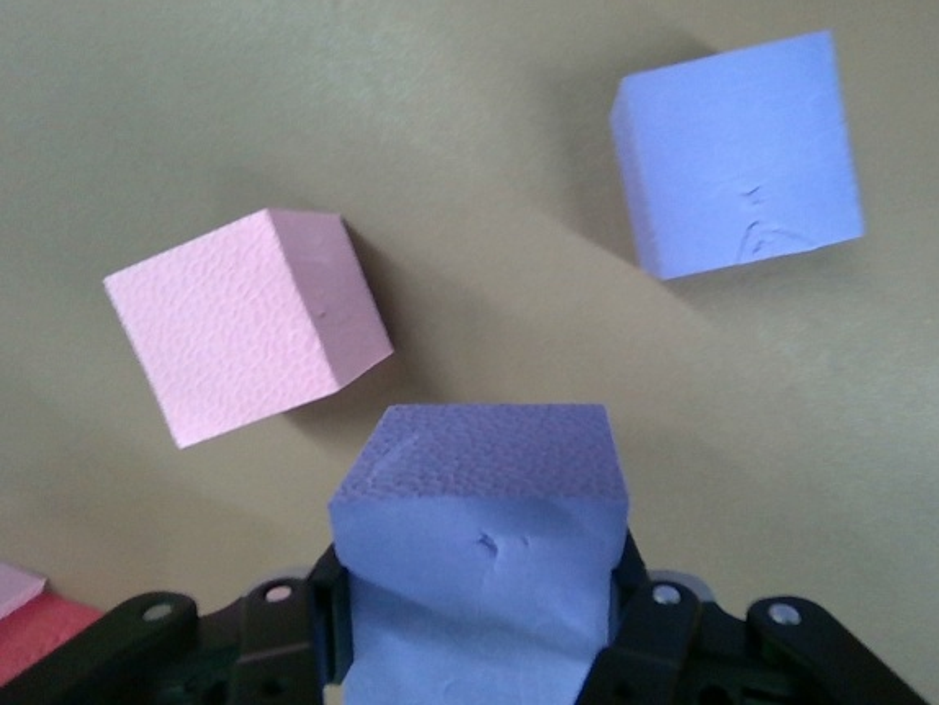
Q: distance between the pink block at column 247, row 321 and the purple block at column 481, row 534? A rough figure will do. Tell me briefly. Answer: Close to 12 cm.
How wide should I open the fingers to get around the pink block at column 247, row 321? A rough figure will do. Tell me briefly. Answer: Looks like 8 cm.
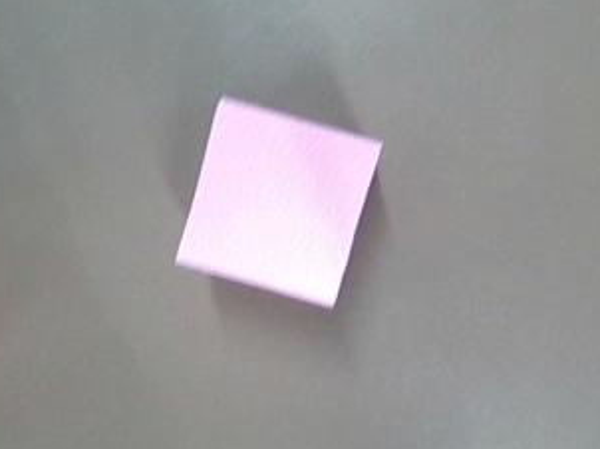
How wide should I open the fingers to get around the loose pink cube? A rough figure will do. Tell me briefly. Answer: Looks like 6 cm.
